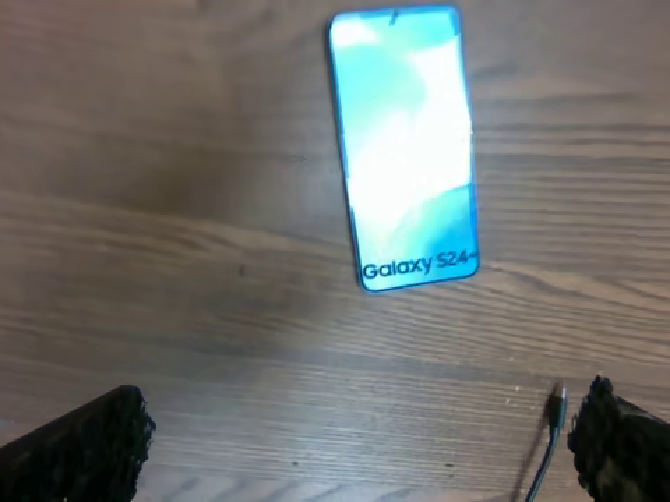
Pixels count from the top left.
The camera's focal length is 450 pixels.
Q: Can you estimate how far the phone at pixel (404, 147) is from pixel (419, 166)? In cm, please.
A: Around 1.4 centimeters.
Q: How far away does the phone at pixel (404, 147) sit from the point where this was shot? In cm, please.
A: That's 25.8 centimeters.
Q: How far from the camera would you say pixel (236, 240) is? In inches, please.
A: That's 10.6 inches.
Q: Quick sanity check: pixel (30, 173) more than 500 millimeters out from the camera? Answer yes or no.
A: no
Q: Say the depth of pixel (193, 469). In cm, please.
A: It's 29.1 centimeters away.
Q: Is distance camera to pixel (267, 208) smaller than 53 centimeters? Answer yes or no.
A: yes
